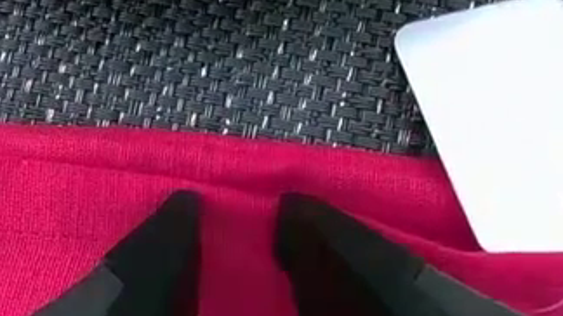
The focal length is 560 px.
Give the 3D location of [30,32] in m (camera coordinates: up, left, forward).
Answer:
(0.026, 0.052, 0.108)

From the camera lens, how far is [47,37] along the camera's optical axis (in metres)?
0.108

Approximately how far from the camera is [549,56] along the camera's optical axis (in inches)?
4.52

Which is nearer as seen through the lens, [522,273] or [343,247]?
[343,247]

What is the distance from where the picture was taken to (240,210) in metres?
0.104

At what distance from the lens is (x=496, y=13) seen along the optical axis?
4.54 inches

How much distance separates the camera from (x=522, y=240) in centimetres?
10.9

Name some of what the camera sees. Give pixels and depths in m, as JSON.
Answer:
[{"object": "white tag", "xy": [544, 120], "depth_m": 0.113}]

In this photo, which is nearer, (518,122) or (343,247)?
(343,247)

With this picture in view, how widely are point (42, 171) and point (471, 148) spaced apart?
80mm

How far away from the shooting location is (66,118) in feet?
0.351

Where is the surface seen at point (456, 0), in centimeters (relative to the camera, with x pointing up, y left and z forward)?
(3.2, -3.4, 11.7)

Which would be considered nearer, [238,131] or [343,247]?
[343,247]

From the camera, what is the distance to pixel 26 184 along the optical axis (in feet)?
0.325

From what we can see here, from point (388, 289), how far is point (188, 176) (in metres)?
0.045

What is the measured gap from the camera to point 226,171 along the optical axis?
104mm

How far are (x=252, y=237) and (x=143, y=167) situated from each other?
0.078ft

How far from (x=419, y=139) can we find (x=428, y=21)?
23 millimetres
